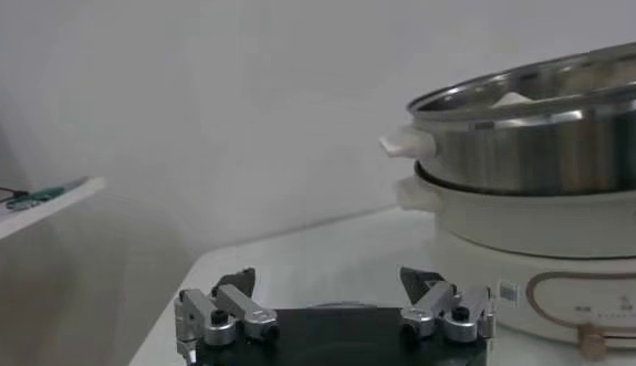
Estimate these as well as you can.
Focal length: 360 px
How far off is point (x=311, y=43) from whoever took this picture in centimeters? Format: JSON -> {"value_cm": 64.6}
Find the distance between point (x=227, y=157) and the camera. I need it in centimeters. Format: JSON -> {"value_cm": 70.1}
Compare the depth of point (x=369, y=220) and point (x=607, y=326); which is closer to the camera? Format: JSON -> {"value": "point (x=607, y=326)"}
So how far away from us is point (x=444, y=247) in this picture in centimeters? Format: JSON -> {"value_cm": 39.7}
What's the depth to point (x=251, y=122) in centimeters? Format: JSON -> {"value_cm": 68.3}
How far is point (x=251, y=122) from point (x=444, y=247) in centimeters? Format: JSON -> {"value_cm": 42.9}
Tell me the distance from the viewpoint to point (x=175, y=66). I need it in centimeters. Format: JSON -> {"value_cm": 65.9}
